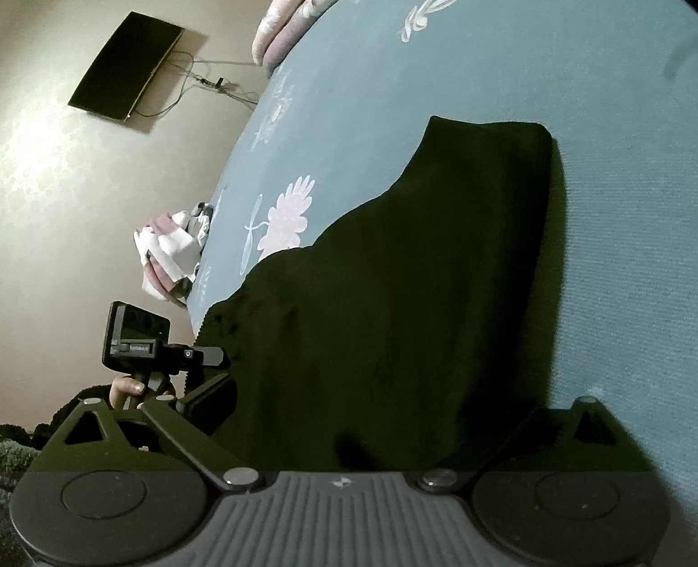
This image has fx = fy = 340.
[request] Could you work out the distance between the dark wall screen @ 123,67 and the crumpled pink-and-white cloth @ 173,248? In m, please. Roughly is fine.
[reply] 1.5 m.
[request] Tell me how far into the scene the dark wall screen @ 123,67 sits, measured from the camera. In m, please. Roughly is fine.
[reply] 1.4 m.
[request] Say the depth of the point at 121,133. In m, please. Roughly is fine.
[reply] 1.5 m.
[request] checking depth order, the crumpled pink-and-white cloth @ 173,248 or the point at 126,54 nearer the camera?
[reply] The crumpled pink-and-white cloth @ 173,248.
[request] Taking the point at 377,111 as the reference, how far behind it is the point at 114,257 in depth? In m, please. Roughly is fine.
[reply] 1.3 m.
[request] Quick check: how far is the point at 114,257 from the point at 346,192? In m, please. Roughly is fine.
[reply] 1.9 m.
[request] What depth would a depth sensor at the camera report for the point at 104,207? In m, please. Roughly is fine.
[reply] 1.5 m.
